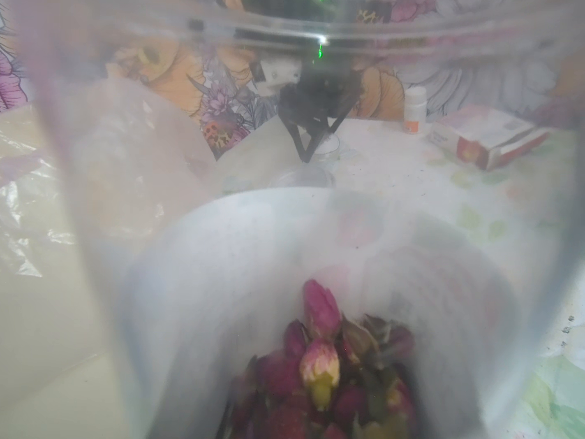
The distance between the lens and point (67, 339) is 0.17 m.
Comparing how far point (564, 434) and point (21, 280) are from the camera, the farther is point (564, 434).
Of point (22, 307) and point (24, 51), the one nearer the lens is point (22, 307).
